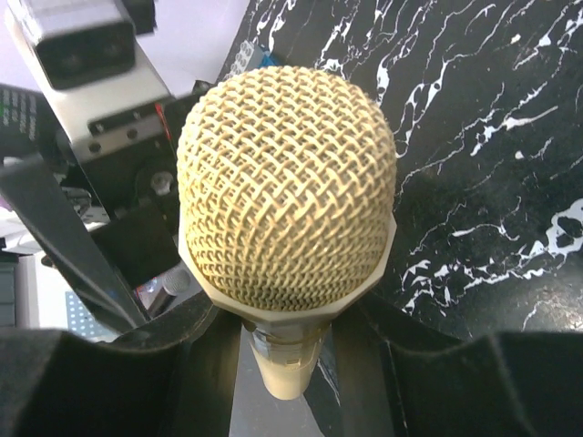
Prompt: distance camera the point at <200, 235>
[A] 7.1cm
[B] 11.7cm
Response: [A]

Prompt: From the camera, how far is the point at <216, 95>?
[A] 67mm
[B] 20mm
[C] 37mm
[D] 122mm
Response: [A]

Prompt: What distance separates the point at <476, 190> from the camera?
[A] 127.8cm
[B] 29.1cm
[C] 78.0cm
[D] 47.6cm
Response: [B]

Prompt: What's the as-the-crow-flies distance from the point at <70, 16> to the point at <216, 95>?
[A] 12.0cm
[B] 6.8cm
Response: [A]

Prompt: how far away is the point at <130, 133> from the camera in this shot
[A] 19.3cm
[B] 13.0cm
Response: [A]

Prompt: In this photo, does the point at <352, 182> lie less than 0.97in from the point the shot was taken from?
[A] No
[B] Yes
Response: [A]

